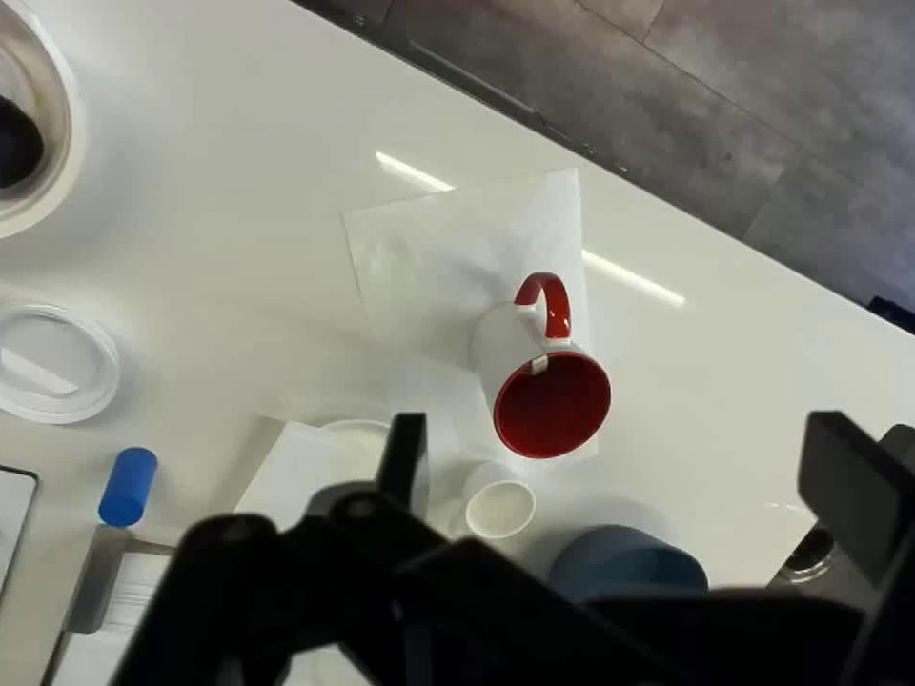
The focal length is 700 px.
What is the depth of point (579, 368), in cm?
50.3
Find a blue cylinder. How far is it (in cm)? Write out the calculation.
Pixel: (124, 501)
Opposite edges: (115, 526), (141, 448)
Apparent size = √((141 − 115)² + (526 − 448)²) = 82 px
Real size ≈ 6.2 cm
Distance = focal length × real size / apparent size = 700 × 6.2 / 82 = 52.9 cm
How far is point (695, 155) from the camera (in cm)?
141.7
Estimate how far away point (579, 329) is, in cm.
59.2
